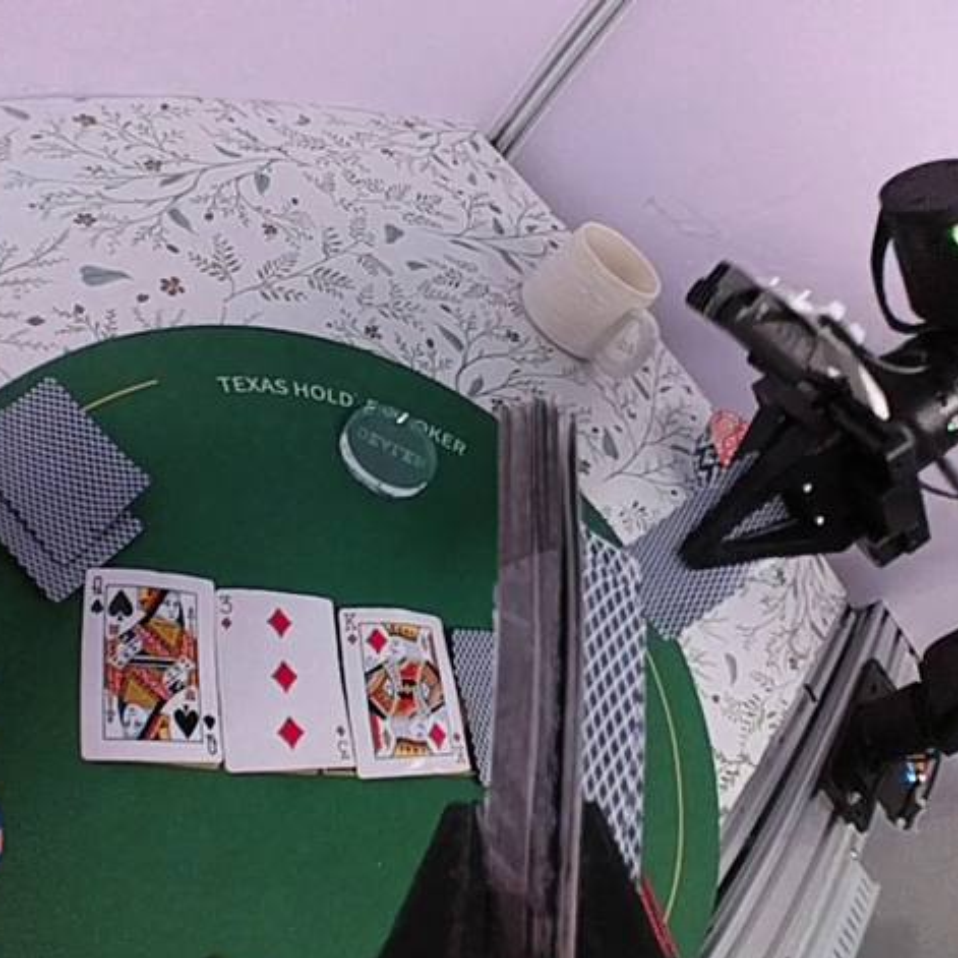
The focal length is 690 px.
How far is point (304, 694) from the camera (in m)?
0.292
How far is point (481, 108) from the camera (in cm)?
76.1
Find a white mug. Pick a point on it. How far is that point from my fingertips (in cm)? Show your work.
Where the fingertips would meet: pixel (521, 830), depth ≈ 9.4 cm
White mug: pixel (590, 295), depth ≈ 55.5 cm
Ahead = object depth - fingertip depth = 55.5 - 9.4 = 46.1 cm
Right of the fingertips ≈ 5.8 cm
Down from the fingertips ≈ -20.3 cm
Distance = √(ahead² + right² + down²) = √(46.1² + 5.8² + (-20.3)²) = 50.7 cm
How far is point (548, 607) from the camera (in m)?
0.087
